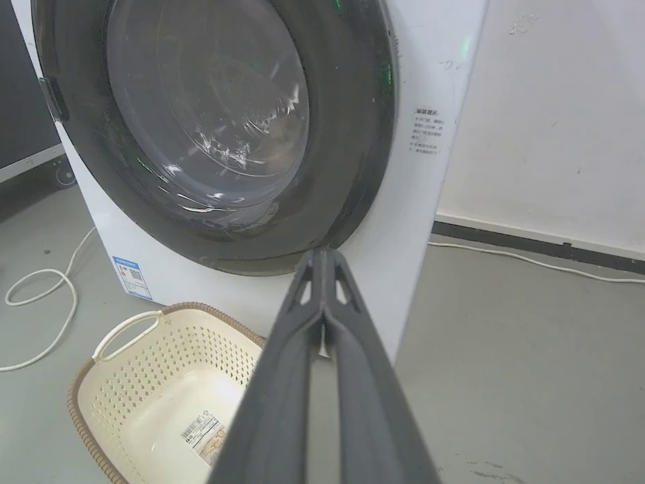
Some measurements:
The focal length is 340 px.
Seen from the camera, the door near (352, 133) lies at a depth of 33 cm.
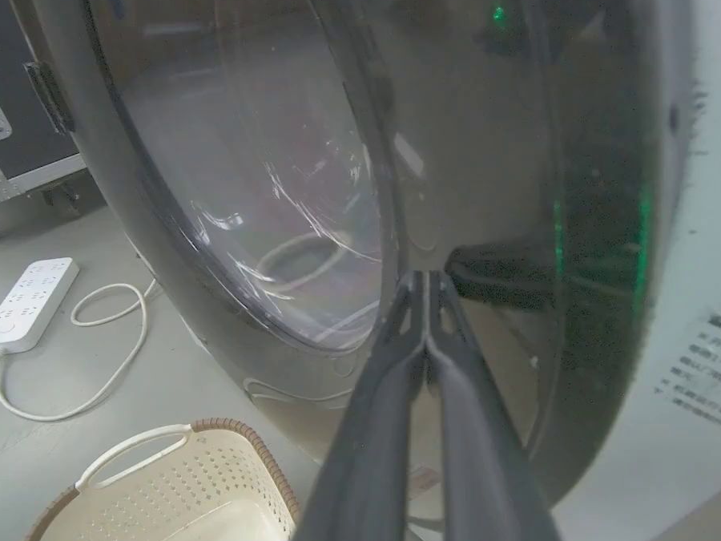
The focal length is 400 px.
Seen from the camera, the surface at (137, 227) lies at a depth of 39 cm.
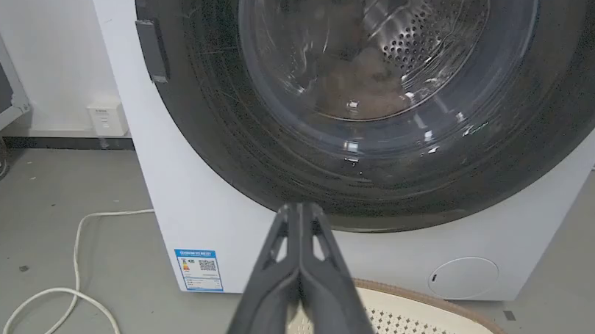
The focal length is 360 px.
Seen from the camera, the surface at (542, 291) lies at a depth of 68 cm.
